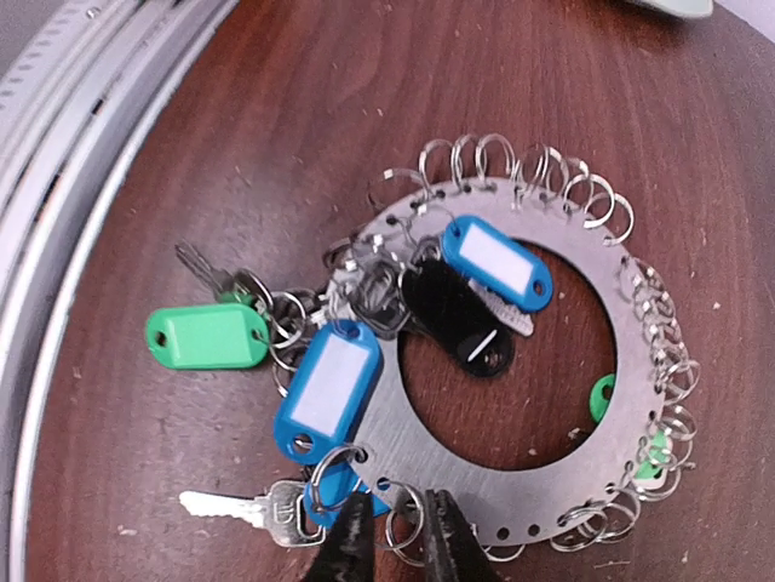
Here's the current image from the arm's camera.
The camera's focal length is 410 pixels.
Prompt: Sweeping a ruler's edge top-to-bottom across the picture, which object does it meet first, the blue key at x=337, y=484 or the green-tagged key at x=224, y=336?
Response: the green-tagged key

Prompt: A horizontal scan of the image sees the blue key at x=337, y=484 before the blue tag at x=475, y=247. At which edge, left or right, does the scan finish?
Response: right

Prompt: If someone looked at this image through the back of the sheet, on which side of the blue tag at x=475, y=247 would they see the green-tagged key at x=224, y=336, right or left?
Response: right

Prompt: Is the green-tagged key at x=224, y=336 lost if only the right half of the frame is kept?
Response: yes

